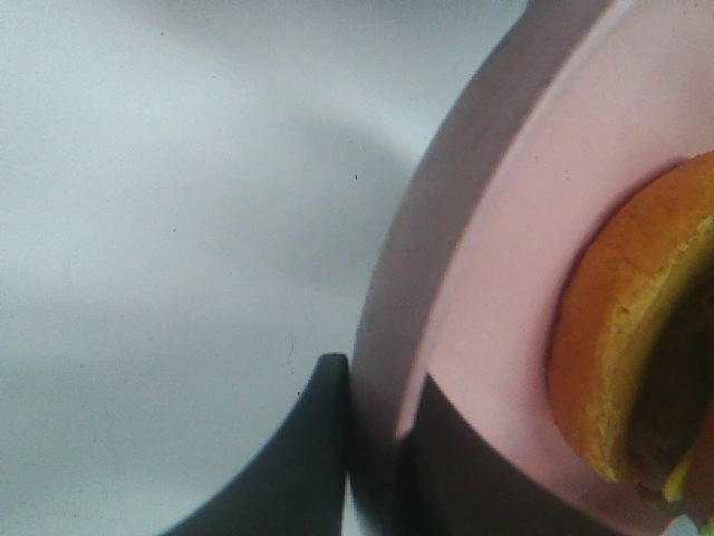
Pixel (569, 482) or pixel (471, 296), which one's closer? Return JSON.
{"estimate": "pixel (471, 296)"}

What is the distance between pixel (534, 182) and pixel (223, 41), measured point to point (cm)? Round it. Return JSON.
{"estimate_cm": 16}

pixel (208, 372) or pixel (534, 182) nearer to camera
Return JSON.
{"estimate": "pixel (534, 182)"}

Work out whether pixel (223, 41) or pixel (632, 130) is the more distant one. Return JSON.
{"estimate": "pixel (223, 41)"}

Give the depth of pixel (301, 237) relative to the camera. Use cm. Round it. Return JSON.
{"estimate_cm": 28}

